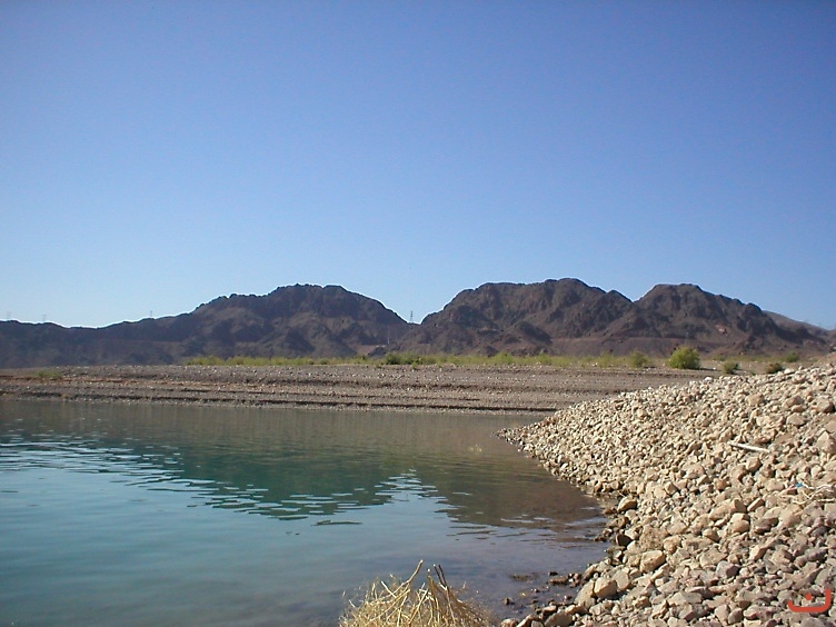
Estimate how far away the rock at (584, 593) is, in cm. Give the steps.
Endpoints: (586, 583), (586, 609)
True span ≈ 26.0 cm
Span in pixels = 609 - 583 = 26 px
Focal length ≈ 780 px
Distance from the camera = focal length * true span / span in pixels = 780 * 26.0 / 26 = 780.0 cm
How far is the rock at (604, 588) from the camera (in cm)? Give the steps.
Endpoints: (592, 588), (618, 588)
True span ≈ 24.9 cm
Span in pixels = 618 - 592 = 26 px
Distance from the camera = focal length * true span / span in pixels = 780 * 24.9 / 26 = 747.0 cm
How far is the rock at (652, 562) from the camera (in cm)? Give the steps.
Endpoints: (640, 561), (665, 560)
True span ≈ 27.3 cm
Span in pixels = sqrt((665 - 640)^2 + (561 - 560)^2) = 25 px
Distance from the camera = focal length * true span / span in pixels = 780 * 27.3 / 25 = 851.8 cm
